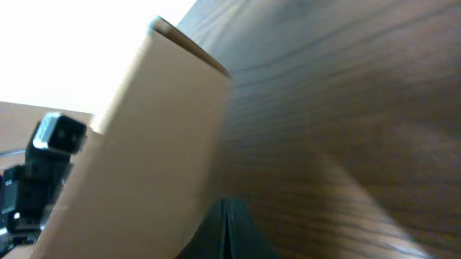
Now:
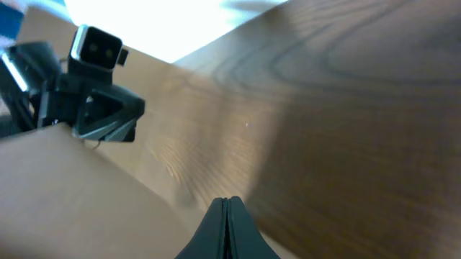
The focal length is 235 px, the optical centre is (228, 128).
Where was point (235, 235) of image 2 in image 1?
on the gripper
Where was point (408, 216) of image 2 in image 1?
[311, 207]
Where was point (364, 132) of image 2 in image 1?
[257, 126]
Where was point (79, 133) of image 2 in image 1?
moved
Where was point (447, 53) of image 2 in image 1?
[298, 25]
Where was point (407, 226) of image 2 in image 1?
[313, 218]
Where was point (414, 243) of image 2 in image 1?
[323, 237]
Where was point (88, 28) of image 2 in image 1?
moved
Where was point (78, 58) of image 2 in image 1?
moved
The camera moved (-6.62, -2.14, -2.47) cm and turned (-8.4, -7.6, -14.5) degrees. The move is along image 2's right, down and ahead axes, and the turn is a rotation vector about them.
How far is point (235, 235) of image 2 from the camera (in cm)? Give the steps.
Match in image 1: it moves with the camera, so can't triangulate
Estimated depth ≈ 6.2 cm
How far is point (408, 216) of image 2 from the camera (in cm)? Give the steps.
Match in image 1: (311, 207)
Lens distortion: small
Corrected for the turn = (311, 207) rotated by (8.4, 7.6, 14.5) degrees = (324, 195)
Parallax in x = 324 - 408 = -84 px
Pixels from centre = 324 - 228 = 96 px
Depth = (focal length * move right - pixels from centre * move ahead) / parallax = (235 * (-6.62) - 96 * (-2.47)) / (-84) = (-1555.7 - (-237.12)) / (-84) = -1318.58 / (-84) = 15.7 cm
